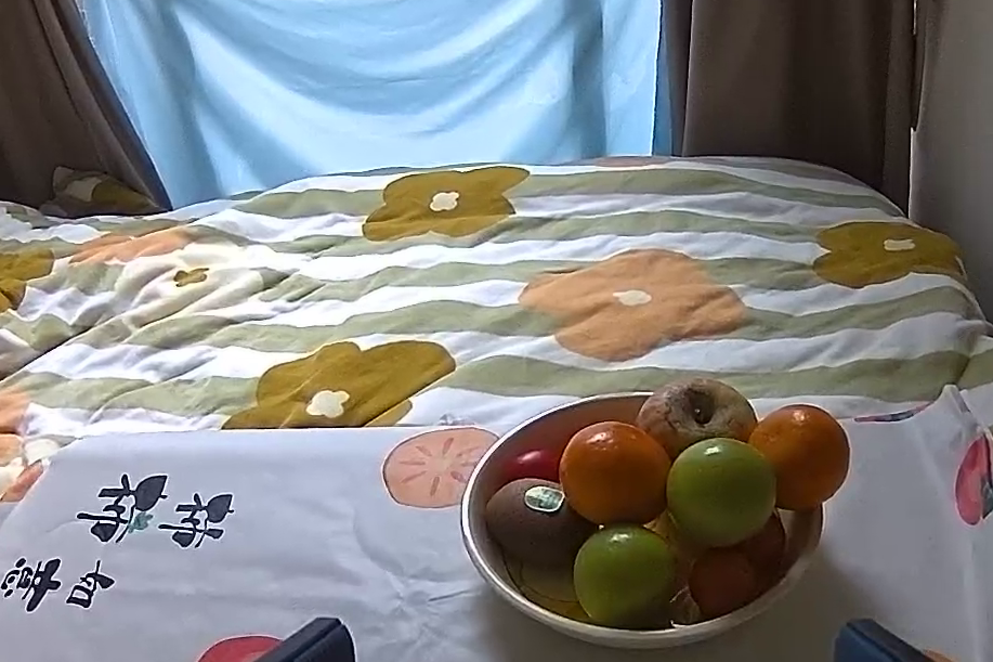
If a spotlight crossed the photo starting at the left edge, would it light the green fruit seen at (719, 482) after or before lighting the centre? after
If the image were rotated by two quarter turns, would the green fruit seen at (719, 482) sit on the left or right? left
